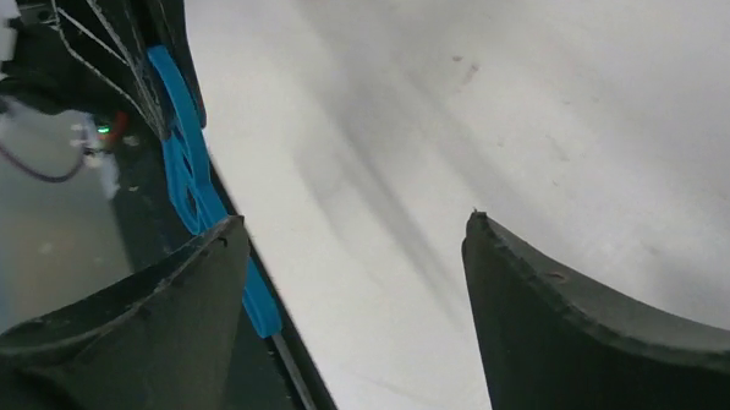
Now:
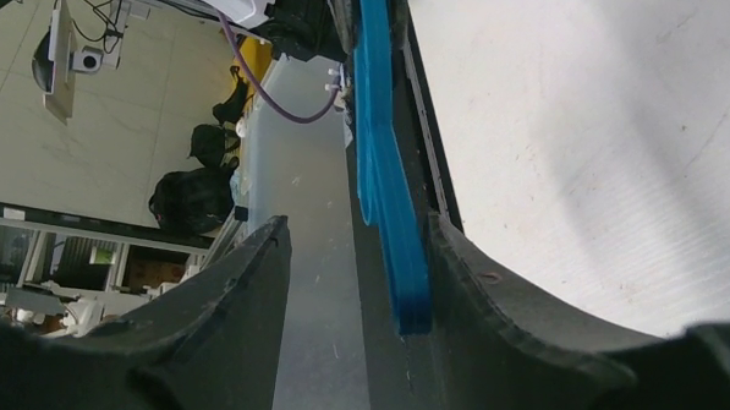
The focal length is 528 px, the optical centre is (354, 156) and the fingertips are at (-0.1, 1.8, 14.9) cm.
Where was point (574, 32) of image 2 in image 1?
[317, 73]
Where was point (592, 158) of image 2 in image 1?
[351, 160]
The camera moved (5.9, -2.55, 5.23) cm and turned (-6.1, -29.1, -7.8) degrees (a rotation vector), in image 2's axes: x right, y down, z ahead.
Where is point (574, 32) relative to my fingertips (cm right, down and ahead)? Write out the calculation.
In image 1: (317, 73)
Lens distortion: small
Without the rotation = (317, 73) rotated by (6.1, 29.1, 7.8) degrees = (622, 16)
Parallax in x = 622 − 574 = 48 px
Pixels from centre = 622 − 354 = 268 px
Depth = (focal length × move right − pixels from centre × move ahead) ÷ parallax = (528 × 5.9 − 268 × 5.23) ÷ 48 = (3115.2 − 1401.64) ÷ 48 = 1713.56 ÷ 48 = 35.7 cm
Right of the camera = (x − centre x) × depth ÷ focal length = (574 − 354) × 35.7 ÷ 528 = 14.9 cm
Down from the camera = (y − centre y) × depth ÷ focal length = (32 − 156) × 35.7 ÷ 528 = -8.4 cm
From the fingertips = (right, down, depth) − fingertips = (14.9, -8.4, 35.7) − (-0.1, 1.8, 14.9) = (15.0, -10.2, 20.8) cm
Between the fingers? no
